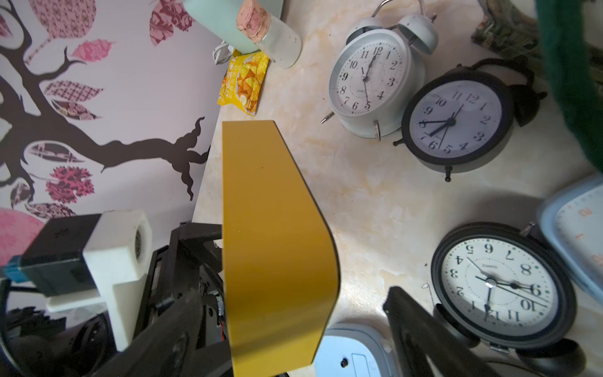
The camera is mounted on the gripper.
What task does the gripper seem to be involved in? It seems to be handling or moving items among a group of alarm clocks.
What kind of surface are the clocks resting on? They are resting on a pale, marble-patterned surface.
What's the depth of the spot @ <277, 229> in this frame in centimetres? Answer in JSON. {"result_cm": 8}
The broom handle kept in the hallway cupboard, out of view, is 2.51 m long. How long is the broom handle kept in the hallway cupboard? The broom handle is 2.51 m long.
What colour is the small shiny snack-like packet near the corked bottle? Yellow-orange
